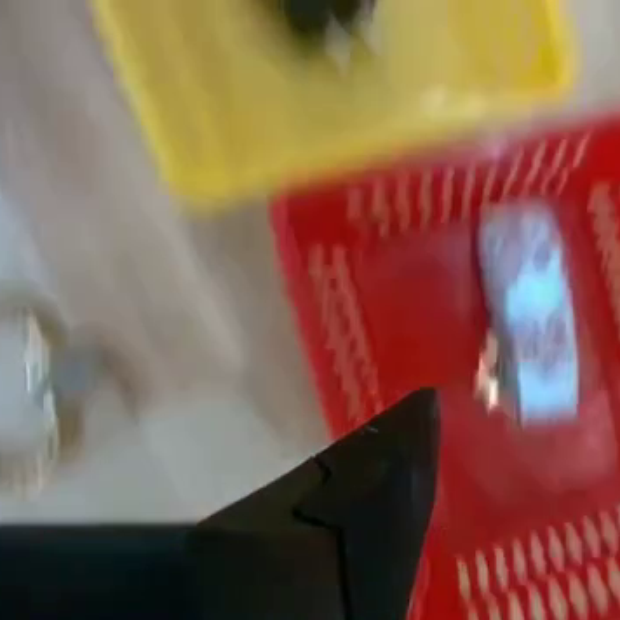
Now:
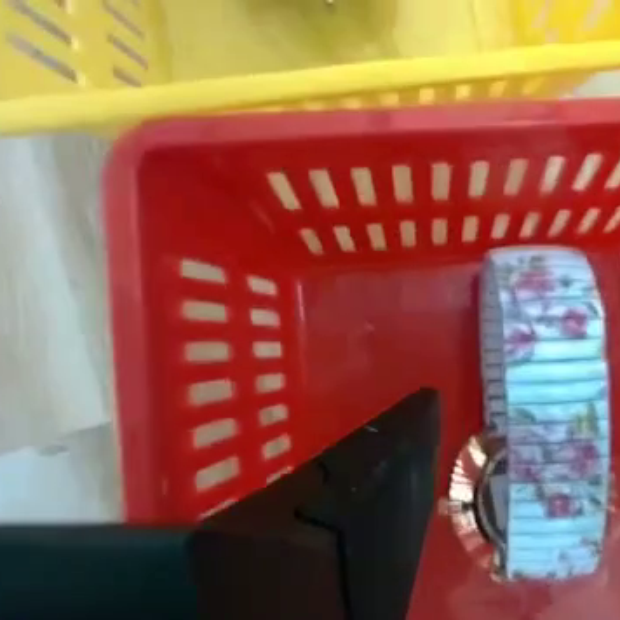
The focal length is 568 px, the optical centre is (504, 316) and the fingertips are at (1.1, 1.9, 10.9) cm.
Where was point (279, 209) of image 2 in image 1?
[357, 217]
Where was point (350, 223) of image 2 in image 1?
[398, 216]
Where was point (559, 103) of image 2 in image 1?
[510, 133]
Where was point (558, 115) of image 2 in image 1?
[510, 140]
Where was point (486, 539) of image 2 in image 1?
[507, 404]
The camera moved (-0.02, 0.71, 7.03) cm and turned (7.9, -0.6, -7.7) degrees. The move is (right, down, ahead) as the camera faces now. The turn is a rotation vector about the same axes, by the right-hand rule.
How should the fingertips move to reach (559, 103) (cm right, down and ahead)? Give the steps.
In image 1: (510, 133)
Lens distortion: small
With the camera's turn undone = (510, 133) rotated by (-7.9, 0.6, 7.7) degrees = (534, 219)
Parallax in y = 219 − 103 = 116 px
Pixels from centre = 219 − 316 = -97 px
Depth = (focal length × move down − pixels from centre × move ahead) / parallax = (568 × 0.71 − (-97) × 7.03) / 116 = (403.28 − (-681.91)) / 116 = 1085.19 / 116 = 9.4 cm
Right of the camera = (x − centre x) × depth / focal length = (559 − 504) × 9.4 / 568 = 0.9 cm
Down from the camera = (y − centre y) × depth / focal length = (103 − 316) × 9.4 / 568 = -3.5 cm
From the fingertips = (right, down, depth) − fingertips = (0.9, -3.5, 9.4) − (1.1, 1.9, 10.9) = (-0.2, -5.4, -1.5) cm
If I closed now, would that point be between the fingertips? no
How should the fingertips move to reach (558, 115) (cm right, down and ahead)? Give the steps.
In image 1: (510, 140)
Lens distortion: small
With the camera's turn undone = (510, 140) rotated by (-7.9, 0.6, 7.7) degrees = (533, 225)
Parallax in y = 225 − 115 = 110 px
Pixels from centre = 225 − 316 = -91 px
Depth = (focal length × move down − pixels from centre × move ahead) / parallax = (568 × 0.71 − (-91) × 7.03) / 110 = (403.28 − (-639.73)) / 110 = 1043.01 / 110 = 9.5 cm
Right of the camera = (x − centre x) × depth / focal length = (558 − 504) × 9.5 / 568 = 0.9 cm
Down from the camera = (y − centre y) × depth / focal length = (115 − 316) × 9.5 / 568 = -3.4 cm
From the fingertips = (right, down, depth) − fingertips = (0.9, -3.4, 9.5) − (1.1, 1.9, 10.9) = (-0.2, -5.3, -1.4) cm
If I closed now, would that point be between the fingertips? no
